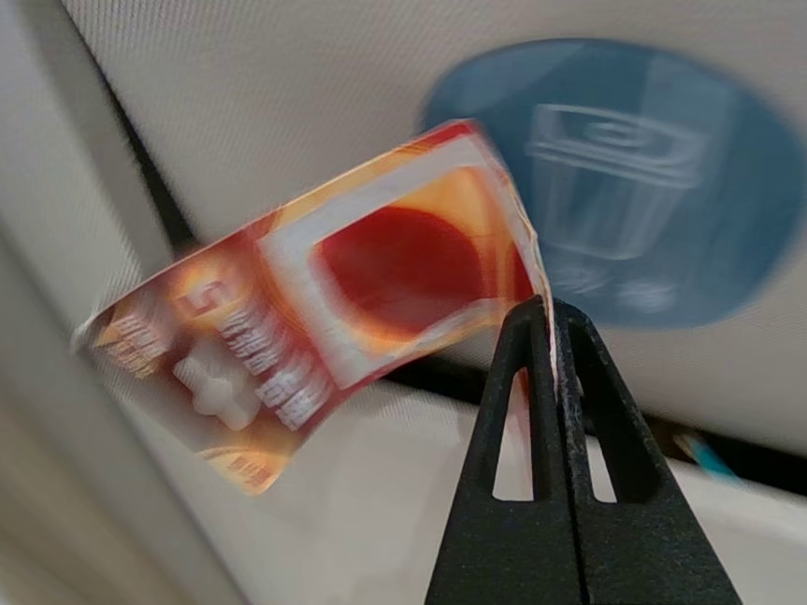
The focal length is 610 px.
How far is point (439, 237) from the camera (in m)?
0.157
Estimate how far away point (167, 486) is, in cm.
30.2
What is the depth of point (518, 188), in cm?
14.6
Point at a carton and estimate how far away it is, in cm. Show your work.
Position in the image: (316, 298)
Edges: (263, 216), (365, 385)
Size in the image = sqrt((365 - 263)^2 + (385 - 216)^2) = 197 px
Actual size: about 5.7 cm
Depth = focal length * actual size / size in the image = 610 * 5.7 / 197 = 17.6 cm
